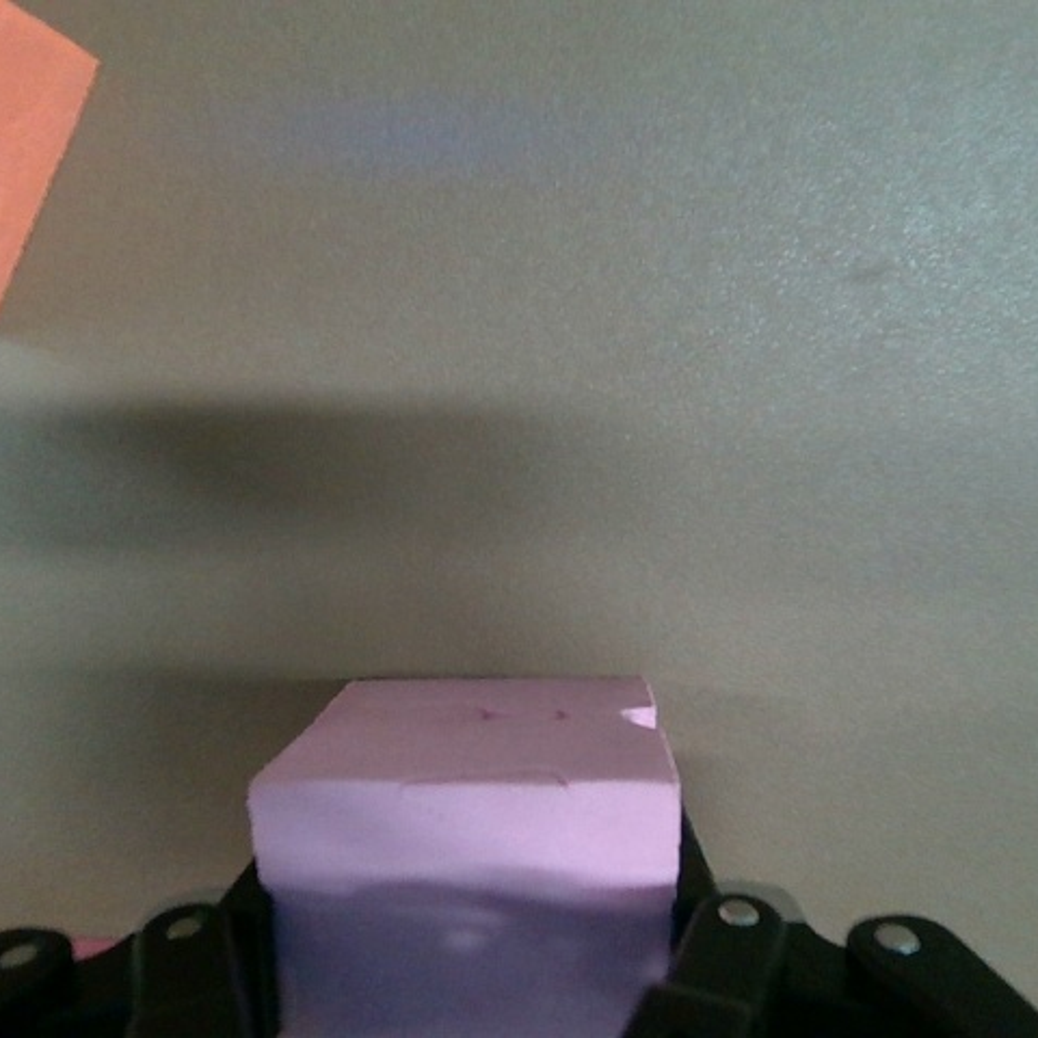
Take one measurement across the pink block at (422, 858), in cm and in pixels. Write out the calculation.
Physical size ≈ 5.9 cm
Edges: (258, 858), (677, 858)
Apparent size = 677 − 258 = 419 px
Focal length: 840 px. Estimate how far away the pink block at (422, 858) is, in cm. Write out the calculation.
Distance = focal length × physical size / apparent size = 840 × 5.9 / 419 = 11.8 cm
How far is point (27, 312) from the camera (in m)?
0.167
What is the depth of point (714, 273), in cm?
15.8
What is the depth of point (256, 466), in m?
0.170
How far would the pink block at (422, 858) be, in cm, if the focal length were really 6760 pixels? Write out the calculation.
Distance = focal length × physical size / apparent size = 6760 × 5.9 / 419 = 95.2 cm
